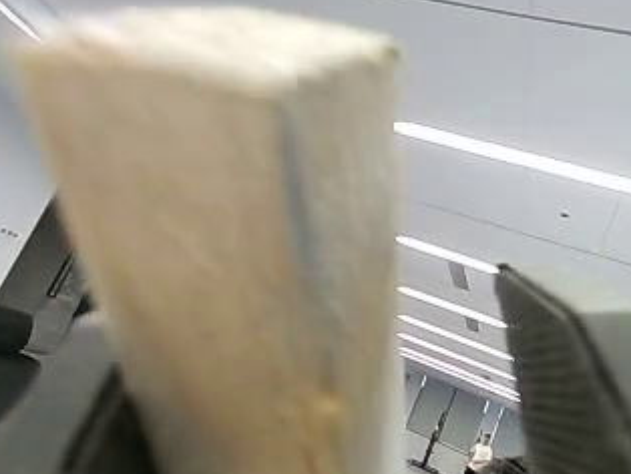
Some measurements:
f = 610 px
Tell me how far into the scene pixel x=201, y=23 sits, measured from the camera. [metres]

0.061 m

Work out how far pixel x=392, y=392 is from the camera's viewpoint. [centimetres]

7.7 cm

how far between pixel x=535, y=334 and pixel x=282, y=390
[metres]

0.037 m

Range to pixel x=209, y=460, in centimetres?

6.8 cm

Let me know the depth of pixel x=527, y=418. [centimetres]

8.6 cm

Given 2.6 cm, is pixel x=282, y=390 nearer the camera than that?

no

